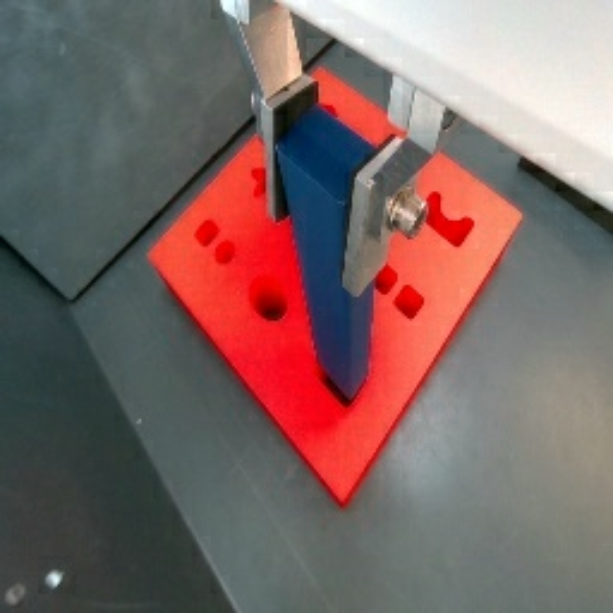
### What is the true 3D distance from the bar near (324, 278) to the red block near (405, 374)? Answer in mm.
~130 mm

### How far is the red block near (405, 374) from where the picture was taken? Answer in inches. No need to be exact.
~11 in

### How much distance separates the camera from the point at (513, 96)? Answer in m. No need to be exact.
~0.06 m

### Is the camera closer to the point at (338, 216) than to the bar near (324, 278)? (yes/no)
yes

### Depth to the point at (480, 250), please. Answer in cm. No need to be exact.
~30 cm

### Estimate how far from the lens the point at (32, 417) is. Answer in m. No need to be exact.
~0.25 m

